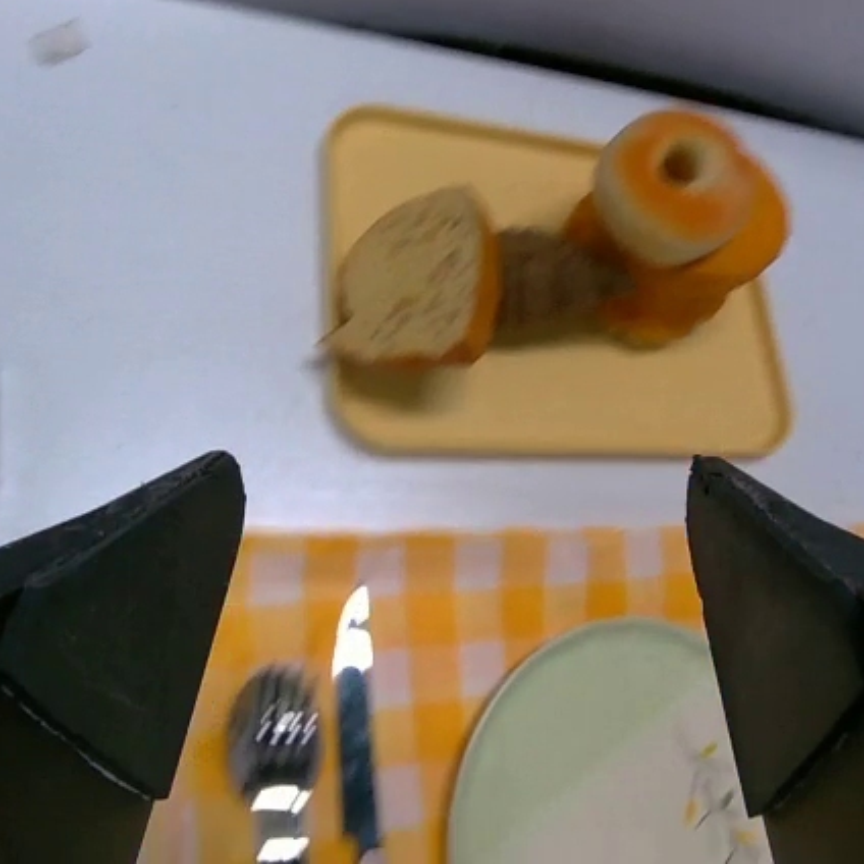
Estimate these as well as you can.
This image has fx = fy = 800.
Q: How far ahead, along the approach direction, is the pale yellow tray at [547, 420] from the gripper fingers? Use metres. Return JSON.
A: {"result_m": 0.202}
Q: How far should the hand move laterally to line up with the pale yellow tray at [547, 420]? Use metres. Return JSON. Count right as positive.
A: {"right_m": 0.038}
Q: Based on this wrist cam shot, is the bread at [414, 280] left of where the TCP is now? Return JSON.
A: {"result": true}
